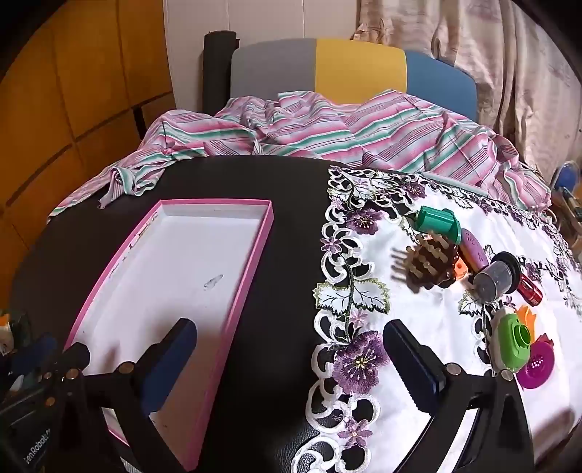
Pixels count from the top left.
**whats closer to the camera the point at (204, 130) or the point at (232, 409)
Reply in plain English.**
Weighing the point at (204, 130) against the point at (232, 409) for camera distance, the nearer is the point at (232, 409).

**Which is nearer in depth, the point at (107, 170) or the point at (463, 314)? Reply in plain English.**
Between the point at (107, 170) and the point at (463, 314), the one that comes first in depth is the point at (463, 314).

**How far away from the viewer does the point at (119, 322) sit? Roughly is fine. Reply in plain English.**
Relative to the camera, the point at (119, 322) sits at a depth of 19 cm.

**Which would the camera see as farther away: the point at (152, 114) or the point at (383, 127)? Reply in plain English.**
Comparing the point at (152, 114) with the point at (383, 127), the object at greater depth is the point at (152, 114).

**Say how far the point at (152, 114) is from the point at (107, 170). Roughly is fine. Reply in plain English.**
The actual distance between the point at (152, 114) and the point at (107, 170) is close to 64 cm.

